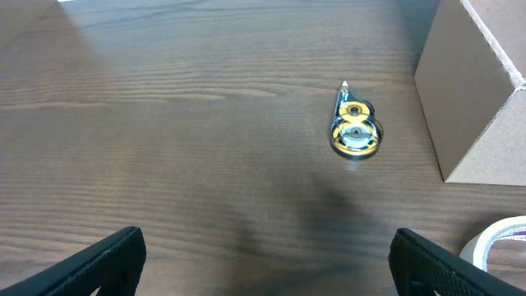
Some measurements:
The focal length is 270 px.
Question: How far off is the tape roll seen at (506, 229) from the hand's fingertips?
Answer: That's about 17.2 centimetres.

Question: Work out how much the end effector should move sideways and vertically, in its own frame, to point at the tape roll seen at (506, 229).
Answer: Move 15.5 centimetres to the right and 4.9 centimetres down.

